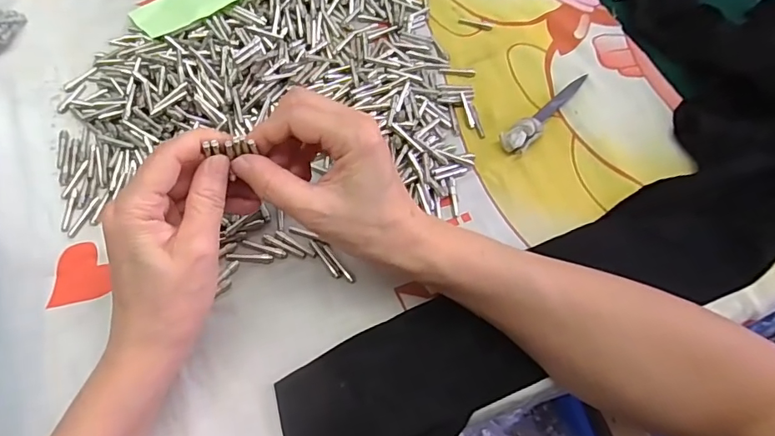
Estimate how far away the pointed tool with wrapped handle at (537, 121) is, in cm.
37.5
